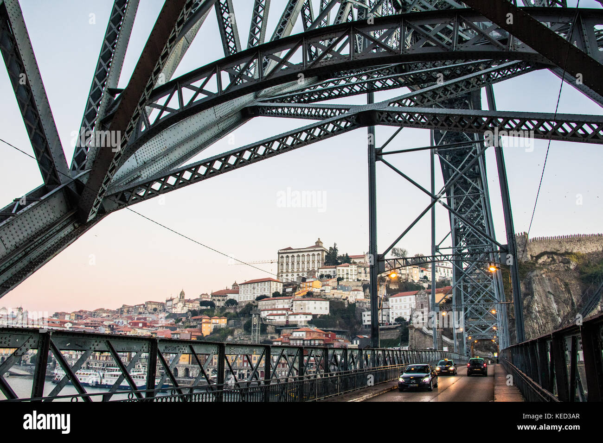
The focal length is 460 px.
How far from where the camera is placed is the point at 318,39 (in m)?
11.1

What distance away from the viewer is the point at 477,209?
4503 centimetres

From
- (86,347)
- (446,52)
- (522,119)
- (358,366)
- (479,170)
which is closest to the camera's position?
(86,347)

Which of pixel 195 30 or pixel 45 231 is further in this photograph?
pixel 195 30

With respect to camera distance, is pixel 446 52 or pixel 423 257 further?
pixel 423 257

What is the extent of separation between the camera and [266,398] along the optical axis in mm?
13125

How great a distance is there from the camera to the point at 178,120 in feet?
38.5

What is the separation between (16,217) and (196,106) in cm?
488

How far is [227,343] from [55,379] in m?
44.4

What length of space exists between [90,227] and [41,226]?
7.28 ft

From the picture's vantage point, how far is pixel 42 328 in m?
7.40

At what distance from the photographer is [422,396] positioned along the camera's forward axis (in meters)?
18.7

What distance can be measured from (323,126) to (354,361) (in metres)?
13.1

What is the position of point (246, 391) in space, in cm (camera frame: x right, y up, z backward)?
(-144, -445, -1208)

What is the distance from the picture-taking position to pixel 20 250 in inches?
349

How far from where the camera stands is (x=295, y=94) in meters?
16.1

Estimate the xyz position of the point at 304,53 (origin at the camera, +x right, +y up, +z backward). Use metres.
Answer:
(0.08, 3.93, -10.79)

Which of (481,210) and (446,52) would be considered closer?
(446,52)

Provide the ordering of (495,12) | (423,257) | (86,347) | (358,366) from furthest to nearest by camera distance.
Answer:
(423,257)
(358,366)
(86,347)
(495,12)

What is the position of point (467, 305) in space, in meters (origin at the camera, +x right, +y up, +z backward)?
(18.87, -9.58, -52.62)

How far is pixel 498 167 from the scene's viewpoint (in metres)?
29.1

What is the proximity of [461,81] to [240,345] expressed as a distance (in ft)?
34.7

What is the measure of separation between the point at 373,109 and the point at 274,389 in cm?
916
